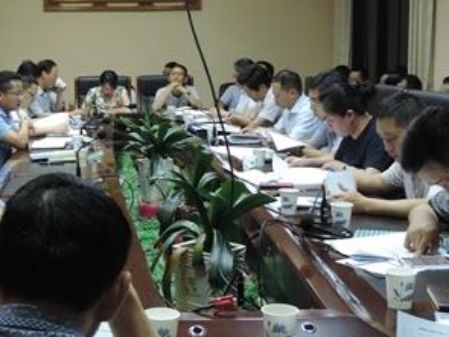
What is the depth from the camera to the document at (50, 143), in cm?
535.2
